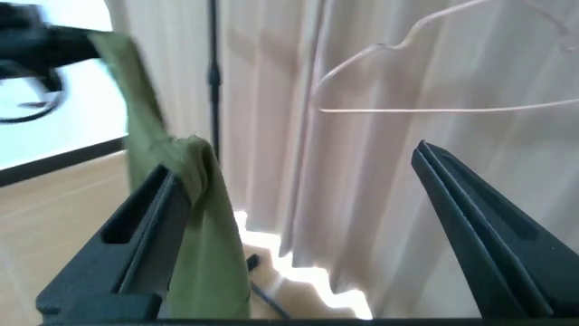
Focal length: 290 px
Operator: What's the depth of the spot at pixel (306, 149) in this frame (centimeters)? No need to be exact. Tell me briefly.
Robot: 94 centimeters or so.
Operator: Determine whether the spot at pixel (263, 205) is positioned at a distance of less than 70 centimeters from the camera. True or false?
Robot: False
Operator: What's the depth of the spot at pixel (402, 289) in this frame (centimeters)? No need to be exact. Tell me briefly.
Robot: Somewhere near 93 centimeters.
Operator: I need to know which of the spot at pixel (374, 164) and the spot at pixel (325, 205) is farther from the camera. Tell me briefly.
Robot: Probably the spot at pixel (325, 205).
